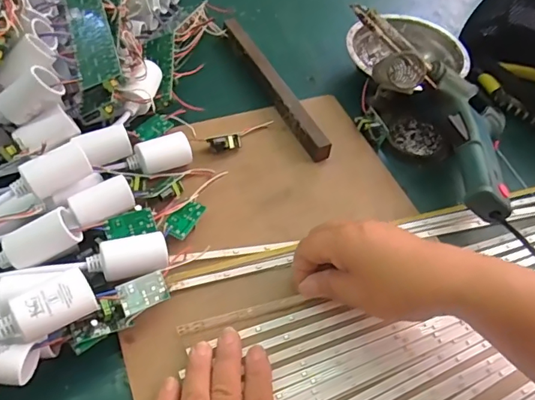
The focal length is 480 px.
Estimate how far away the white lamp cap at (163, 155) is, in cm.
40.9
